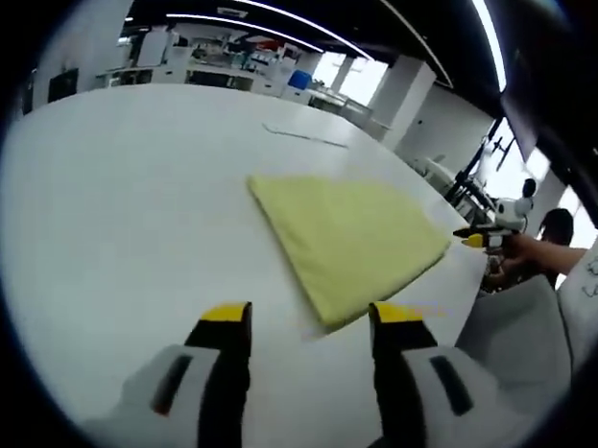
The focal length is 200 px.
camera depth of the spot at (x=193, y=255) - 0.17 meters
depth order the spot at (x=428, y=67) vs the spot at (x=199, y=191) - farther - the spot at (x=428, y=67)
the spot at (x=367, y=203) distance to camera - 0.36 meters
depth reading for the spot at (x=273, y=73) - 2.01 meters
camera-to-spot at (x=439, y=118) distance - 3.63 meters
range the spot at (x=273, y=73) to the spot at (x=193, y=255) - 2.67 meters
the spot at (x=460, y=127) observed depth - 3.24 meters
the spot at (x=439, y=118)–the spot at (x=199, y=191) distance - 5.59 meters
